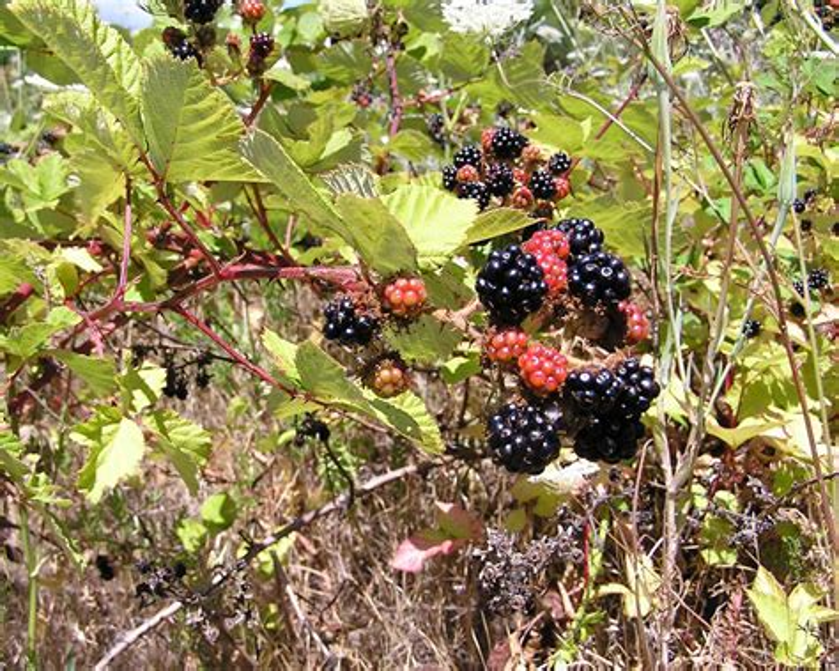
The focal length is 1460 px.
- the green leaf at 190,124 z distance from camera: 42 cm
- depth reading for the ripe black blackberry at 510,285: 41 cm
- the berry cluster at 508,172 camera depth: 50 cm
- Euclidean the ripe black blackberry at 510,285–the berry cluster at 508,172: 10 cm
